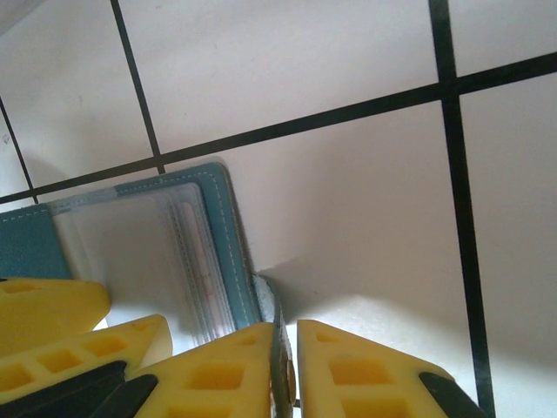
How much deeper does the point at (360, 169) sit in the image than the point at (313, 360)? A rough figure will do.
3 centimeters.

distance from camera to the point at (363, 367)? A rough figure will do.
7 centimeters.

Checking: how far is the point at (526, 376) from my camera right now? A rough figure will do.
9 centimeters.

Determine whether the point at (437, 353) or the point at (547, 160) is closer to the camera.
The point at (547, 160).

What is the distance between the camera and the point at (516, 380)? A rough figure will do.
9 centimeters.

